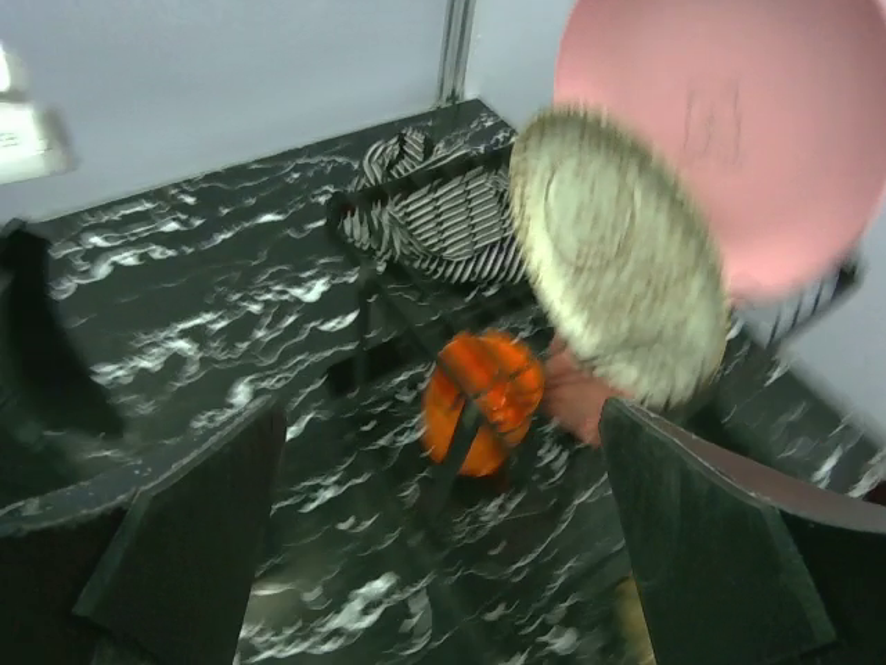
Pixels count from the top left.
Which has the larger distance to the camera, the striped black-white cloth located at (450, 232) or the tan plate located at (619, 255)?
striped black-white cloth

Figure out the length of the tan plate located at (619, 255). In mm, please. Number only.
172

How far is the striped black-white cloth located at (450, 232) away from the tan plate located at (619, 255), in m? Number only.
0.326

